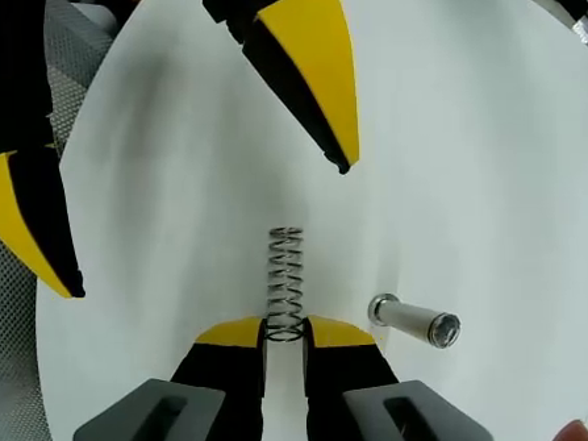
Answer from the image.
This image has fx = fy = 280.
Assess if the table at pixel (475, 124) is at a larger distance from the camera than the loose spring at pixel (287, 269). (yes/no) Yes
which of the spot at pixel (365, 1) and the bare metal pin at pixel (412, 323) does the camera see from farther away The spot at pixel (365, 1) is more distant.
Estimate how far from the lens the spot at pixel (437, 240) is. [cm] I'd say 13.6 cm.
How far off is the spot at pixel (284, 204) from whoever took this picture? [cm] Looks like 13.4 cm.
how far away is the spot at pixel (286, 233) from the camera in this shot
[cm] It's 13.0 cm away.
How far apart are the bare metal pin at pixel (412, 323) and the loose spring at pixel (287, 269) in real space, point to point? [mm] About 62 mm, straight-line.
